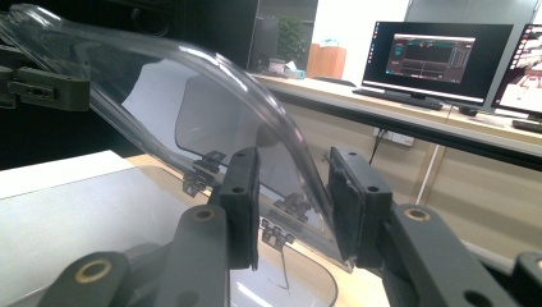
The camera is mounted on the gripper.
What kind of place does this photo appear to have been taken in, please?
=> An office or lab
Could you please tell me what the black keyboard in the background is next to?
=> A computer monitor
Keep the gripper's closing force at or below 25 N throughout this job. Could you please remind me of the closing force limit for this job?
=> The closing force limit is 25 N.
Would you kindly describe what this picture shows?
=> A dark two-fingered gripper is in front of a raised clear plastic cover with small hinges, with desks and computer screens in the background.
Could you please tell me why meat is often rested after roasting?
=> Resting helps the meat keep more of its juices when it is carved.
From the camera's viewpoint, is the spot at [446, 62] closer in than the wooden desk at [409, 120]? Yes or no?
=> No.
